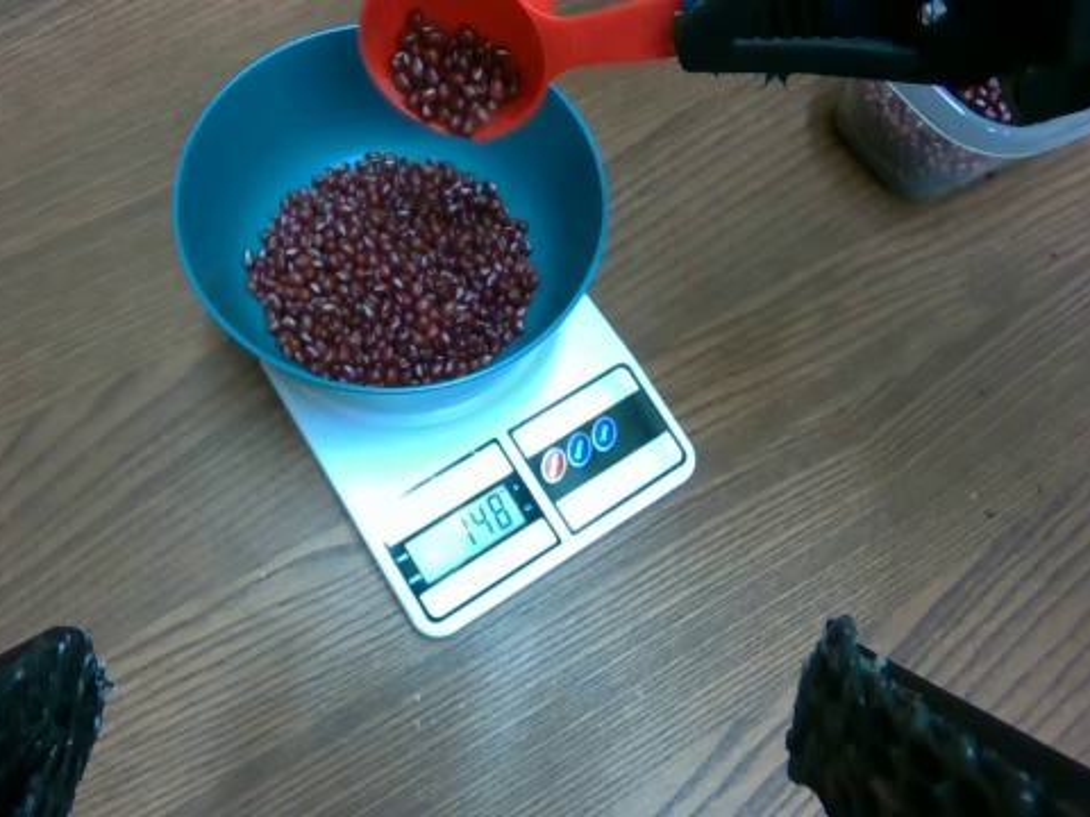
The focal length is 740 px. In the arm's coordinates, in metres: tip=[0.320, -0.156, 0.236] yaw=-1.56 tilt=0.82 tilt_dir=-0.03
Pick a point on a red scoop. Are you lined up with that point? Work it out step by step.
Red scoop: pixel (555, 44)
Spot straight below the gripper: (431, 684)
Gap right in the picture ≈ 0.032 m
Gap up in the picture ≈ 0.183 m
Picture right, in the arm's axes = (cos(yaw), sin(yaw)) = (cos(-1.56), sin(-1.56)) = (0.011, -1.000)
Picture up, in the arm's axes = (-sin(yaw), cos(yaw)) = (1.000, 0.011)
Move = gap right · picture right + gap up · picture up = 0.032 · (0.011, -1.000) + 0.183 · (1.000, 0.011) = (0.183, -0.030) m
New position = tip + move = (0.320, -0.156) + (0.183, -0.030) = (0.503, -0.186) m
Distance to move = √(0.183² + (-0.030)²) = 0.185 m
Lined up (within 0.02 m)? 0.185 ≥ 0.02, so no
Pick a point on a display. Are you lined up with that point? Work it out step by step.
Display: pixel (489, 518)
Spot straight below the gripper: (431, 684)
Gap right in the picture ≈ 0.024 m
Gap up in the picture ≈ 0.070 m
Picture right, in the arm's axes = (cos(yaw), sin(yaw)) = (cos(-1.56), sin(-1.56)) = (0.011, -1.000)
Picture up, in the arm's axes = (-sin(yaw), cos(yaw)) = (1.000, 0.011)
Move = gap right · picture right + gap up · picture up = 0.024 · (0.011, -1.000) + 0.070 · (1.000, 0.011) = (0.070, -0.023) m
New position = tip + move = (0.320, -0.156) + (0.070, -0.023) = (0.390, -0.179) m
Distance to move = √(0.070² + (-0.023)²) = 0.074 m
Lined up (within 0.02 m)? 0.074 ≥ 0.02, so no
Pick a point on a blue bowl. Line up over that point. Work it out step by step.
Blue bowl: pixel (298, 116)
Spot straight below the gripper: (431, 684)
Gap right in the picture ≈ -0.066 m
Gap up in the picture ≈ 0.237 m
Picture right, in the arm's axes = (cos(yaw), sin(yaw)) = (cos(-1.56), sin(-1.56)) = (0.011, -1.000)
Picture up, in the arm's axes = (-sin(yaw), cos(yaw)) = (1.000, 0.011)
Move = gap right · picture right + gap up · picture up = -0.066 · (0.011, -1.000) + 0.237 · (1.000, 0.011) = (0.236, 0.069) m
New position = tip + move = (0.320, -0.156) + (0.236, 0.069) = (0.556, -0.087) m
Distance to move = √(0.236² + 0.069²) = 0.246 m
Already lined up (within 0.02 m)? 0.246 ≥ 0.02, so no
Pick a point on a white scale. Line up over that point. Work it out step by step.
White scale: pixel (493, 473)
Spot straight below the gripper: (431, 684)
Gap right in the picture ≈ 0.026 m
Gap up in the picture ≈ 0.090 m
Picture right, in the arm's axes = (cos(yaw), sin(yaw)) = (cos(-1.56), sin(-1.56)) = (0.011, -1.000)
Picture up, in the arm's axes = (-sin(yaw), cos(yaw)) = (1.000, 0.011)
Move = gap right · picture right + gap up · picture up = 0.026 · (0.011, -1.000) + 0.090 · (1.000, 0.011) = (0.090, -0.025) m
New position = tip + move = (0.320, -0.156) + (0.090, -0.025) = (0.410, -0.181) m
Distance to move = √(0.090² + (-0.025)²) = 0.093 m
Already lined up (within 0.02 m)? 0.093 ≥ 0.02, so no
